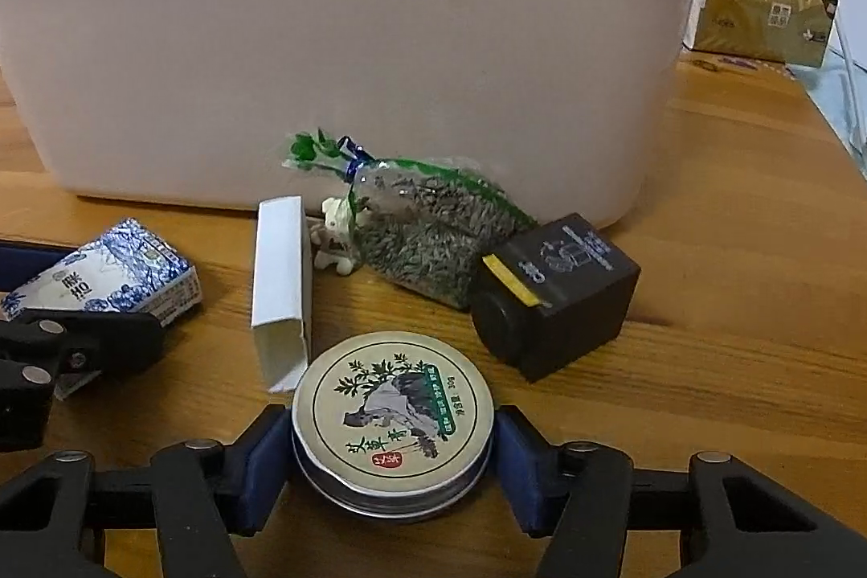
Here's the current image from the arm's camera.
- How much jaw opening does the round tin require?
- 4.5 centimetres
